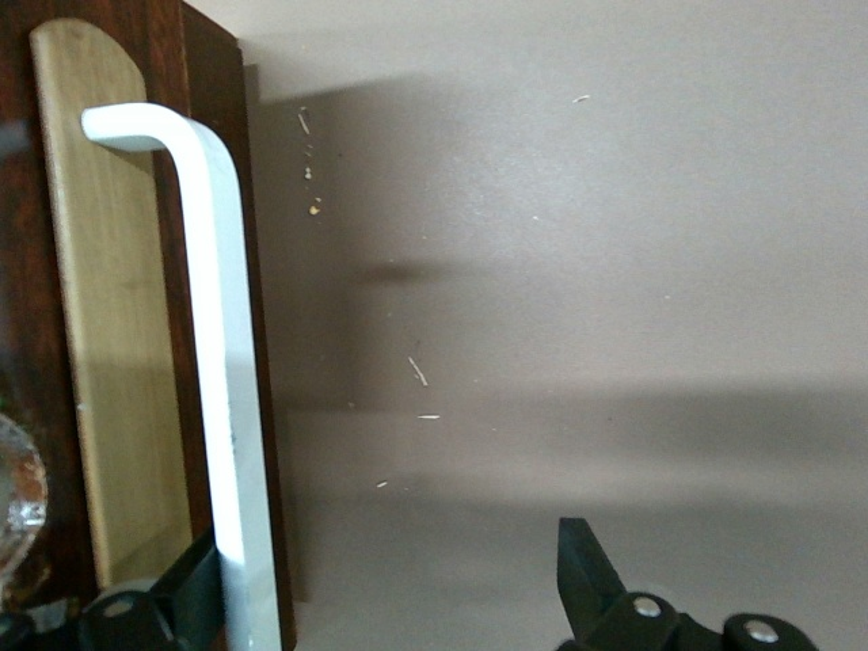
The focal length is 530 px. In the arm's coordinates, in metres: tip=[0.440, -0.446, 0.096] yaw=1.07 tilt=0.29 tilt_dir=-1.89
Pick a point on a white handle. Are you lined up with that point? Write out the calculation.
White handle: at (130, 128)
Going straight down, the gripper lands at: (475, 426)
Gap right in the picture ≈ -0.062 m
Gap up in the picture ≈ 0.119 m
Picture right, in the arm's axes = (cos(yaw), sin(yaw)) = (cos(1.07), sin(1.07)) = (0.480, 0.877)
Picture up, in the arm's axes = (-sin(yaw), cos(yaw)) = (-0.877, 0.480)
Move = gap right · picture right + gap up · picture up = -0.062 · (0.480, 0.877) + 0.119 · (-0.877, 0.480) = (-0.134, 0.003) m
New position = tip + move = (0.440, -0.446) + (-0.134, 0.003) = (0.306, -0.443) m
Length of the move = √((-0.134)² + 0.003²) = 0.134 m
Lined up (within 0.02 m)? 0.134 ≥ 0.02, so no
